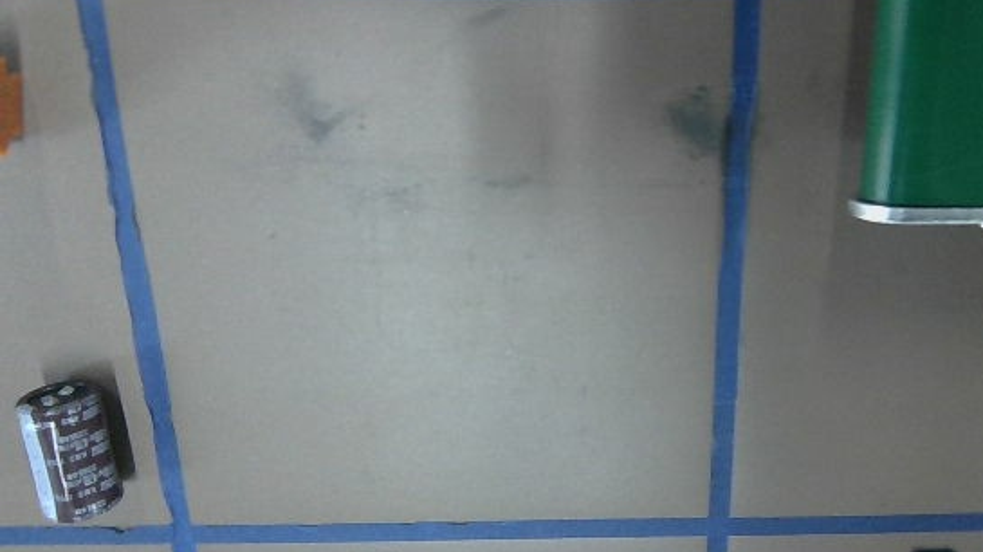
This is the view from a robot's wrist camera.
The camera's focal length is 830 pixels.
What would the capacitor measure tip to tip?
0.056 m.

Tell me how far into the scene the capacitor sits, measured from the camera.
0.325 m.

